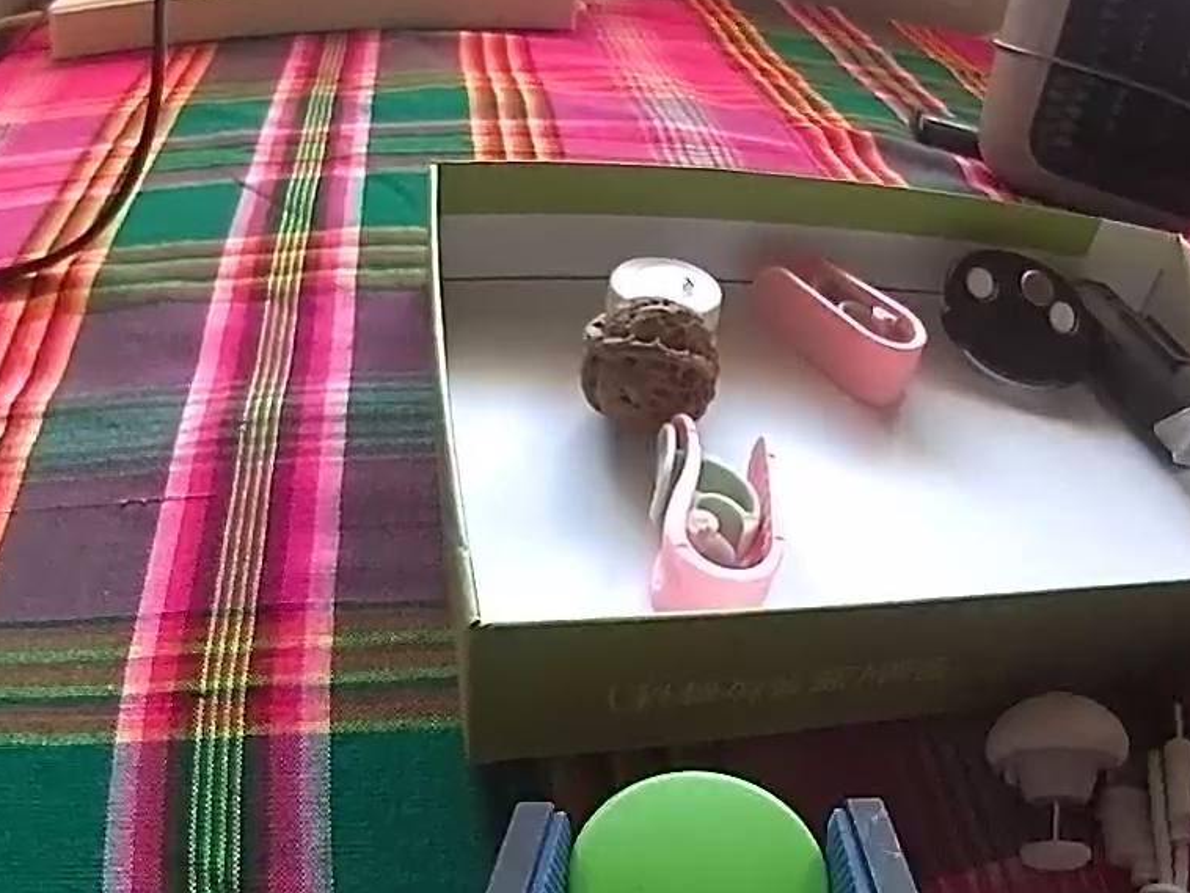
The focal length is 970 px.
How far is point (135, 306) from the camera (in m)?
0.214
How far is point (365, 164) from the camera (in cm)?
27.7
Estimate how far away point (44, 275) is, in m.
0.215
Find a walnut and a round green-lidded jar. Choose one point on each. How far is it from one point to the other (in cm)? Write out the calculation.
Walnut: pixel (647, 353), depth ≈ 19.1 cm
Round green-lidded jar: pixel (699, 878), depth ≈ 10.0 cm
Gap across the image ≈ 7.8 cm
Depth gap = 19.1 - 10.0 = 9.1 cm
Straight-line distance = √(gap across the image² + depth gap²) = √(7.8² + 9.1²) = 12.0 cm
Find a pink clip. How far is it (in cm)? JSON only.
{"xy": [865, 339], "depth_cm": 22.6}
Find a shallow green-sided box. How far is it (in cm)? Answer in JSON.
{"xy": [978, 545], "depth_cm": 21.0}
